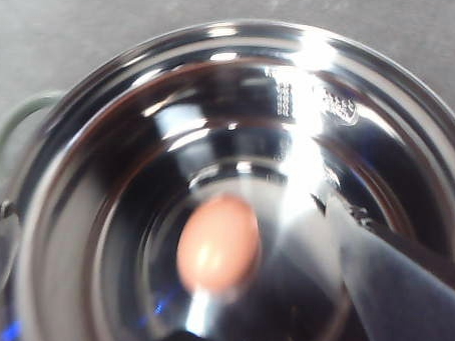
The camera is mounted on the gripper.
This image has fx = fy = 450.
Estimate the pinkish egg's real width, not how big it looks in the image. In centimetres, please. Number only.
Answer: 4.6
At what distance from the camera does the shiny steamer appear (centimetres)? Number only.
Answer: 24.6
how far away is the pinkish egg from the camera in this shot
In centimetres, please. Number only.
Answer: 24.9
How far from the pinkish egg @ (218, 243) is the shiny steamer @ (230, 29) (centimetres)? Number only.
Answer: 11.8
